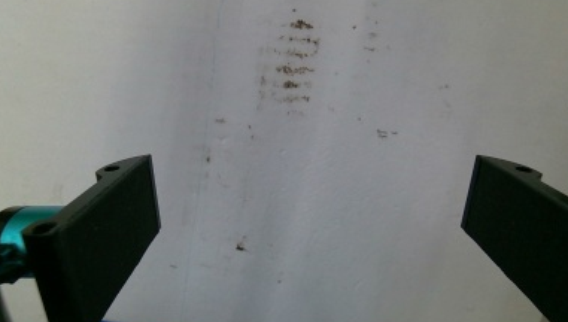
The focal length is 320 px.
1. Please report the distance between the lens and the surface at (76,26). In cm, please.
24.2 cm
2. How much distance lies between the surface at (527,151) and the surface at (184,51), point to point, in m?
0.277 m
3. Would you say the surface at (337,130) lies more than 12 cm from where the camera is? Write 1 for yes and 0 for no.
1
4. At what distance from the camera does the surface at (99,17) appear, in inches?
9.5 in
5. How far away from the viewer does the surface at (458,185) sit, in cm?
25.6 cm
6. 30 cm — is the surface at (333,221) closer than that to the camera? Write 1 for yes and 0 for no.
1
